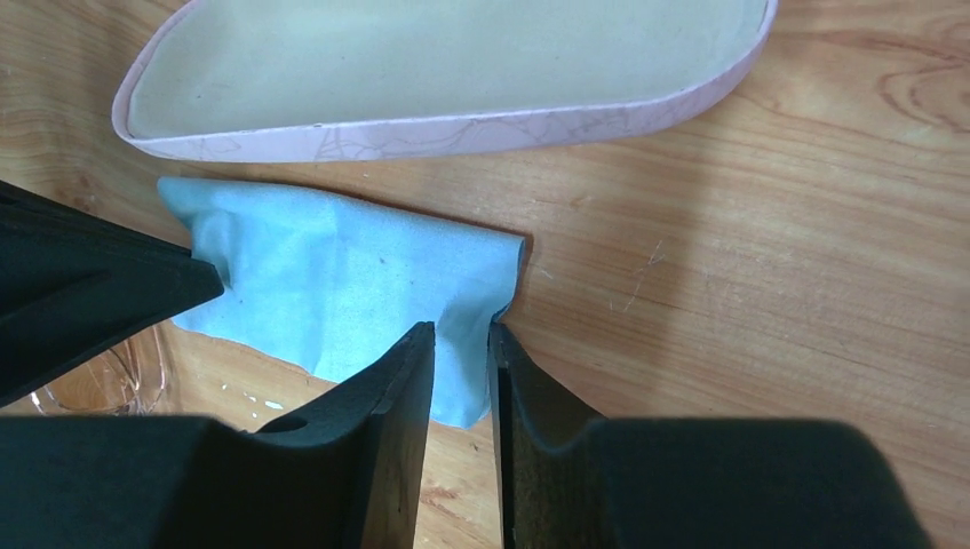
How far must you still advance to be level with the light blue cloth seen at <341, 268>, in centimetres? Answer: 2.5
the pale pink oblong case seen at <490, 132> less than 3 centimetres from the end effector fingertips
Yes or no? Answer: No.
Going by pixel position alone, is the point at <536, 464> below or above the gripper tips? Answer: Below.
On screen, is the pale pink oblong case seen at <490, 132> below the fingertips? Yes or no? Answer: No.
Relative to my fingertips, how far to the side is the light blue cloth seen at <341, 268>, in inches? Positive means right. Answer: -1.6
